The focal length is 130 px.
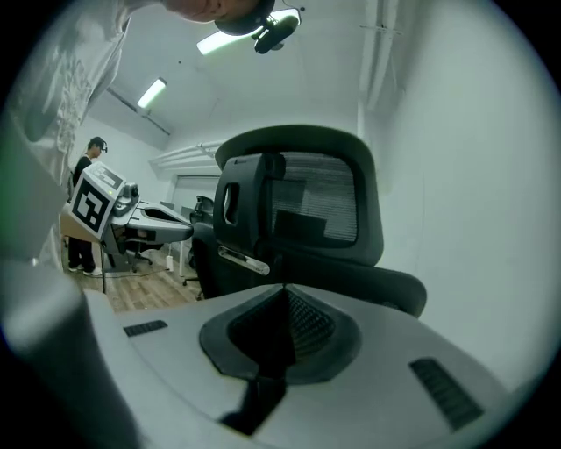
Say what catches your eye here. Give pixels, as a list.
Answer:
- backrest [307,206]

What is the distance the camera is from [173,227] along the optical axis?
17.4cm

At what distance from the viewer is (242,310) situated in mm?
71
